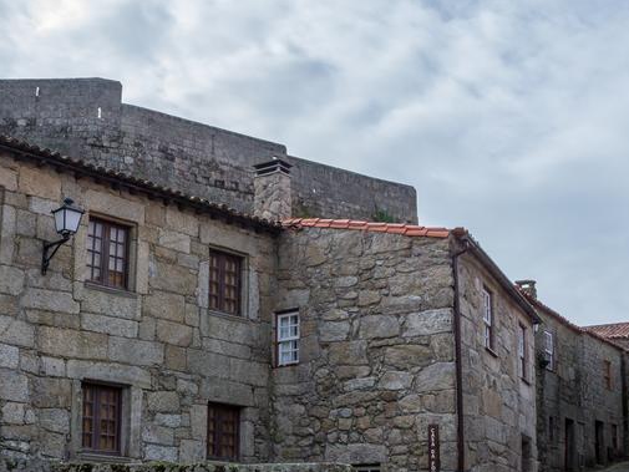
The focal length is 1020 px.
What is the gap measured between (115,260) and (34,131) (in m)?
12.9

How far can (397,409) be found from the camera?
44.4 ft

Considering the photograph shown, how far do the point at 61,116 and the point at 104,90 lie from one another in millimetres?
1233

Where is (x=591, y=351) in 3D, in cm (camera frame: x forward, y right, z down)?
(3018, 799, 338)

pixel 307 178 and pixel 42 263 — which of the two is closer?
pixel 42 263

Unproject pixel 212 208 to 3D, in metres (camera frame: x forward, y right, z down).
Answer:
(14.31, -1.44, -0.39)

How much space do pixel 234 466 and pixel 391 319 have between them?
506 centimetres

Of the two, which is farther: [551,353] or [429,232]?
[551,353]

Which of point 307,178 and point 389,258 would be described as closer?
point 389,258

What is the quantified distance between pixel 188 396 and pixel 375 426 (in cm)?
254

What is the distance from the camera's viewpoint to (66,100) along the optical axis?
25100 mm

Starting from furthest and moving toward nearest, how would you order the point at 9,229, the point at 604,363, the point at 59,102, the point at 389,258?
the point at 604,363 → the point at 59,102 → the point at 389,258 → the point at 9,229

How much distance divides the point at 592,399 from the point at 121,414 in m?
19.8

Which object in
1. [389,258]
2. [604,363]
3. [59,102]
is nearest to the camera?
[389,258]

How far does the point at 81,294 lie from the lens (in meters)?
12.5

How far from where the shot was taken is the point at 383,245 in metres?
14.3

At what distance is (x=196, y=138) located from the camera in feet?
84.0

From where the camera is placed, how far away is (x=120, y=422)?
1270 cm

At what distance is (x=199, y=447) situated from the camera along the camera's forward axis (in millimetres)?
13458

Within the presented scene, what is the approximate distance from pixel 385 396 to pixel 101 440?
383 centimetres

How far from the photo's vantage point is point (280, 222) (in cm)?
1536

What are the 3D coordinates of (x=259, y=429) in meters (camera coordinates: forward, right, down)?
(14.47, -0.78, 2.77)

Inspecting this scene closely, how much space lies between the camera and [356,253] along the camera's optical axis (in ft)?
47.7
